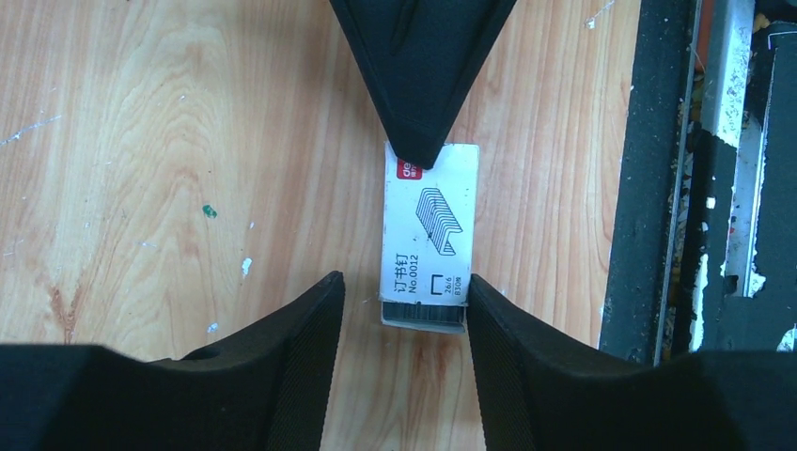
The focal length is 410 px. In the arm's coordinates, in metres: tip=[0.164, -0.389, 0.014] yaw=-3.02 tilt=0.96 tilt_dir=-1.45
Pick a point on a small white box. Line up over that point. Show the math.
Small white box: at (429, 196)
Where the gripper would land: (403, 280)
Gap right in the picture ~ 0.008 m
Gap up in the picture ~ 0.028 m
Picture right, in the arm's axes = (cos(yaw), sin(yaw)) = (cos(-3.02), sin(-3.02)) = (-0.993, -0.121)
Picture up, in the arm's axes = (-sin(yaw), cos(yaw)) = (0.121, -0.993)
Move = gap right * picture right + gap up * picture up = 0.008 * (-0.993, -0.121) + 0.028 * (0.121, -0.993) = (-0.005, -0.029) m
Target = tip + move = (0.164, -0.389) + (-0.005, -0.029) = (0.159, -0.418) m
Length of the move = sqrt((-0.005)**2 + (-0.029)**2) = 0.029 m
Lined up already (within 0.02 m)? 0.029 >= 0.02, so no
